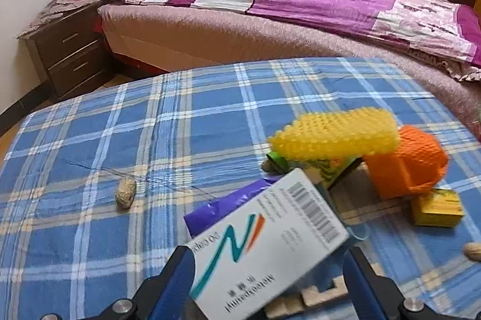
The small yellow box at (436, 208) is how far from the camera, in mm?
In camera coordinates, the small yellow box at (436, 208) has a depth of 178 mm.
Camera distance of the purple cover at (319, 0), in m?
The purple cover at (319, 0) lies at roughly 0.740 m from the camera.
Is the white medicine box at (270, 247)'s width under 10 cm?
yes
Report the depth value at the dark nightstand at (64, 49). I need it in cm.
The z-distance from the camera to the dark nightstand at (64, 49) is 103.4 cm.
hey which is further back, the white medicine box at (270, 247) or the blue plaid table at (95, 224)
Checking the white medicine box at (270, 247) against the blue plaid table at (95, 224), the farther from the camera turns out to be the blue plaid table.
